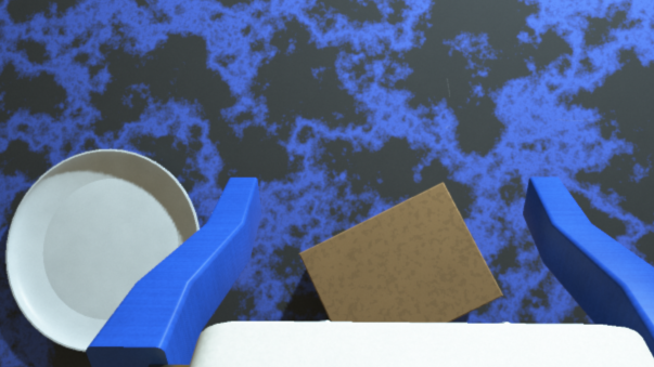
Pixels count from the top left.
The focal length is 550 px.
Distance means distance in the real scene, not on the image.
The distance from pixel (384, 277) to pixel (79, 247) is 269 mm.
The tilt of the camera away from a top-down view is 8 deg.
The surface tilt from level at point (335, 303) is 0 deg.
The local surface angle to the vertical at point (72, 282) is 90 deg.
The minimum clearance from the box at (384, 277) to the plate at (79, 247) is 91 mm.
